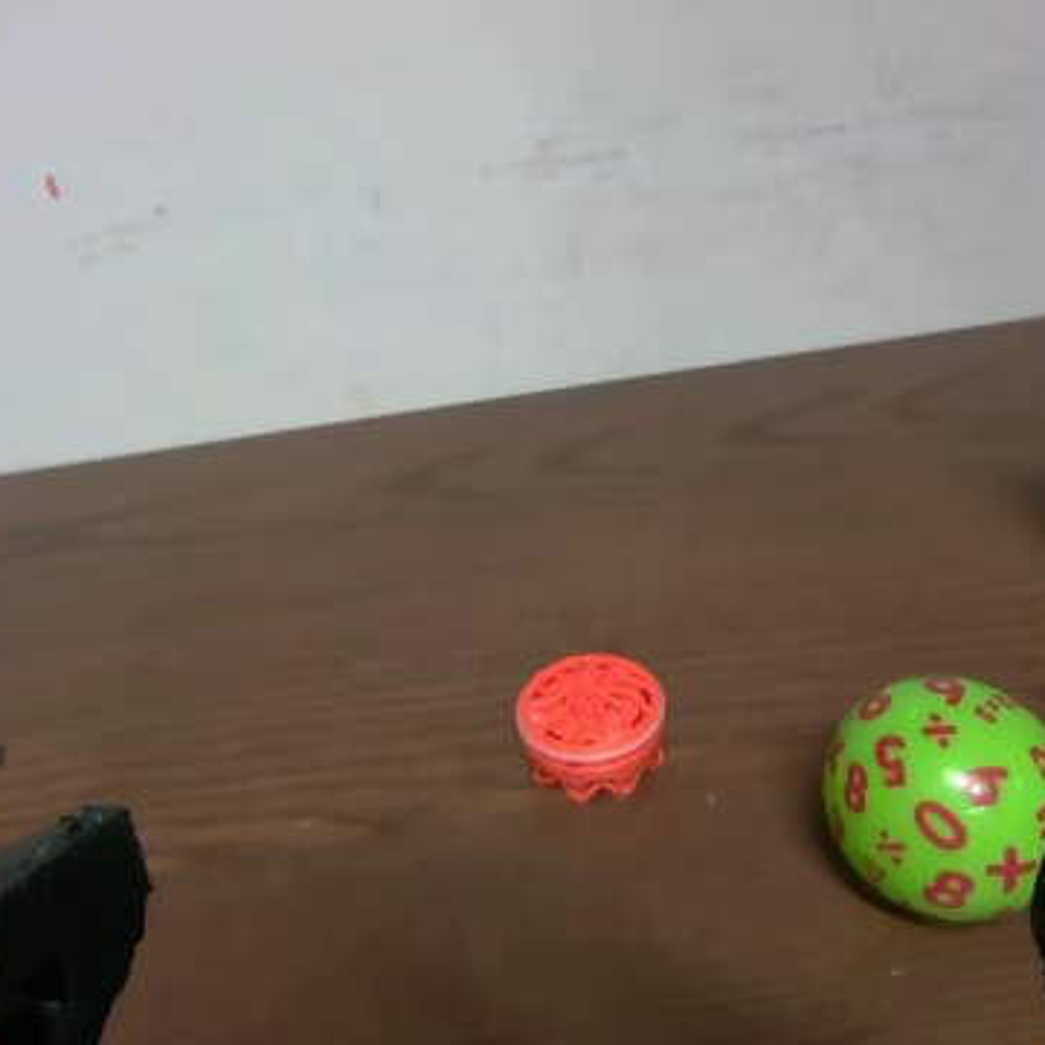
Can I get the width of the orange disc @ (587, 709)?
0.049 metres
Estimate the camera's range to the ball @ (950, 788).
0.234 metres
